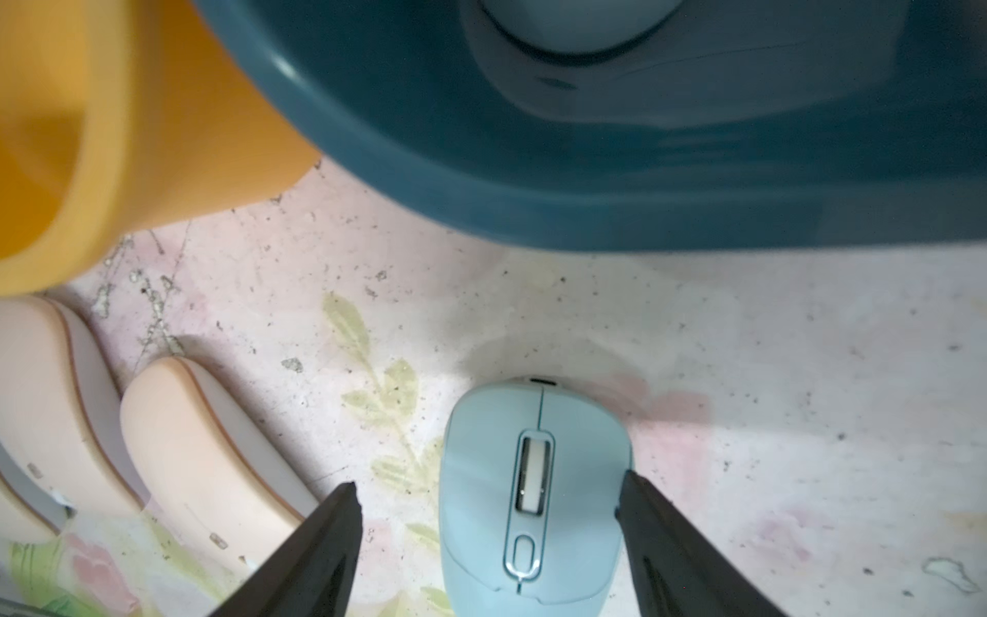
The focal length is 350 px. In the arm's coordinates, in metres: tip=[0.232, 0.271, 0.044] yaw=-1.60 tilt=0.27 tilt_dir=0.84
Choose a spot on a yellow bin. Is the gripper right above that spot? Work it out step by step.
Yellow bin: pixel (142, 135)
Spot straight below the gripper: (494, 483)
Offset right in the picture ≈ -0.040 m
Offset up in the picture ≈ 0.082 m
Picture right, in the arm's axes = (cos(yaw), sin(yaw)) = (cos(-1.60), sin(-1.60)) = (-0.029, -1.000)
Picture up, in the arm's axes = (-sin(yaw), cos(yaw)) = (1.000, -0.029)
Move = offset right × picture right + offset up × picture up = -0.040 × (-0.029, -1.000) + 0.082 × (1.000, -0.029) = (0.083, 0.038) m
Goal = tip + move = (0.232, 0.271) + (0.083, 0.038) = (0.315, 0.309) m
Length of the move = √(0.083² + 0.038²) = 0.091 m
Lined up (within 0.02 m)? 0.091 ≥ 0.02, so no
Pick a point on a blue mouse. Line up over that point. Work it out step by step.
Blue mouse: pixel (536, 455)
Spot straight below the gripper: (494, 483)
Offset right in the picture ≈ 0.012 m
Offset up in the picture ≈ 0.009 m
Picture right, in the arm's axes = (cos(yaw), sin(yaw)) = (cos(-1.60), sin(-1.60)) = (-0.029, -1.000)
Picture up, in the arm's axes = (-sin(yaw), cos(yaw)) = (1.000, -0.029)
Move = offset right × picture right + offset up × picture up = 0.012 × (-0.029, -1.000) + 0.009 × (1.000, -0.029) = (0.009, -0.012) m
Goal = tip + move = (0.232, 0.271) + (0.009, -0.012) = (0.241, 0.259) m
Length of the move = √(0.009² + (-0.012)²) = 0.015 m
Already lined up (within 0.02 m)? 0.015 < 0.02, so yes
